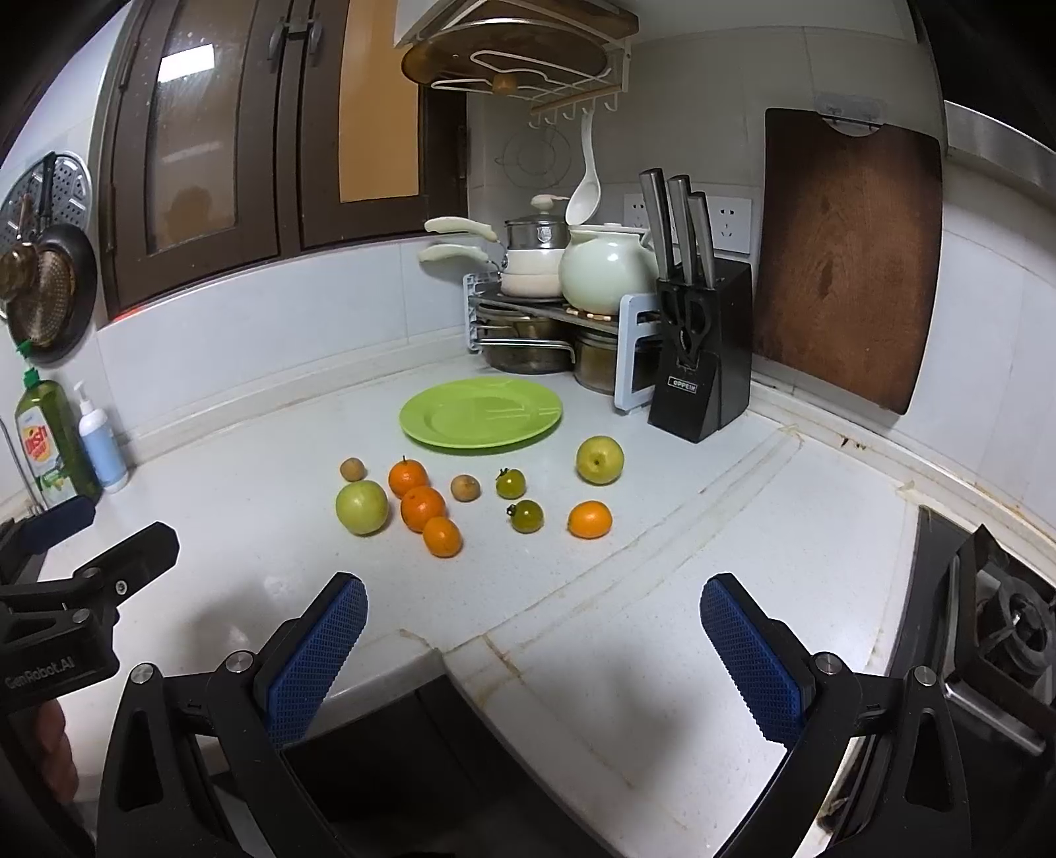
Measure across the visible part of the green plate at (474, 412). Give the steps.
True span ≈ 21.9 cm
Edges: (400, 424), (560, 402)
Span in the image = √((560 - 400)² + (424 - 402)²) = 162 px
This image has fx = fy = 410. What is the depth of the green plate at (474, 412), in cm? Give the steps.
Distance = focal length × true span / span in the image = 410 × 21.9 / 162 = 55.4 cm
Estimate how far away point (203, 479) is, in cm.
42.4
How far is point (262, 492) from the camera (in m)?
0.41
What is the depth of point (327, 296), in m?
0.61
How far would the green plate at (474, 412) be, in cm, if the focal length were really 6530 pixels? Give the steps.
Distance = focal length × true span / span in the image = 6530 × 21.9 / 162 = 882.8 cm
